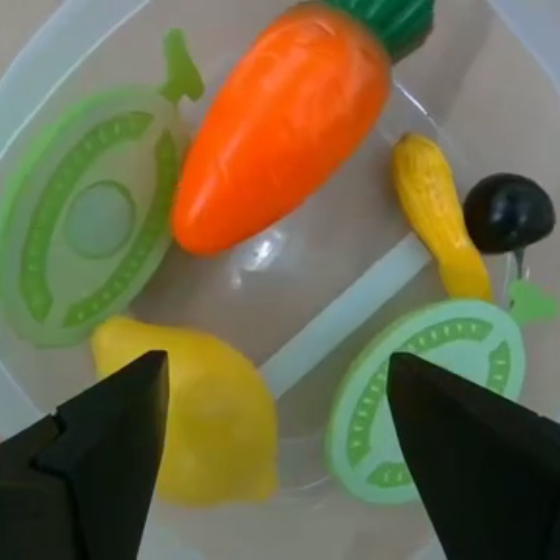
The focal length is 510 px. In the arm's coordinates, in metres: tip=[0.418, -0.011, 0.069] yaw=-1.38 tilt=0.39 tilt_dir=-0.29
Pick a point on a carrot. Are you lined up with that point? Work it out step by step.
Carrot: at (304, 92)
Going straight down, the gripper lands at: (248, 352)
Error right in the image ≈ 0.012 m
Error up in the image ≈ 0.069 m
Image right, in the arm's axes = (cos(yaw), sin(yaw)) = (cos(-1.38), sin(-1.38)) = (0.190, -0.982)
Image up, in the arm's axes = (-sin(yaw), cos(yaw)) = (0.982, 0.190)
Move = error right · image right + error up · image up = 0.012 · (0.190, -0.982) + 0.069 · (0.982, 0.190) = (0.070, 0.001) m
Goal = tip + move = (0.418, -0.011) + (0.070, 0.001) = (0.488, -0.010) m
Length of the move = √(0.070² + 0.001²) = 0.070 m
Lined up (within 0.02 m)? 0.070 ≥ 0.02, so no
